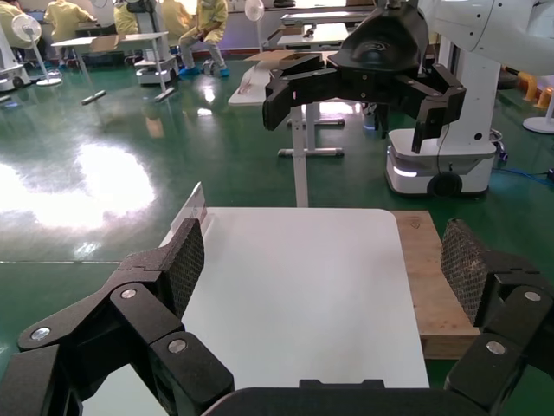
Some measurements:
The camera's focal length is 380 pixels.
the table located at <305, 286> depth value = 77 centimetres
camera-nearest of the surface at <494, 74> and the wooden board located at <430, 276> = the wooden board located at <430, 276>
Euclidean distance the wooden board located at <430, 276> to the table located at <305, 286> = 87 centimetres
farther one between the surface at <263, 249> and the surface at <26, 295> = the surface at <26, 295>
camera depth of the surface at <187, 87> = 503 centimetres
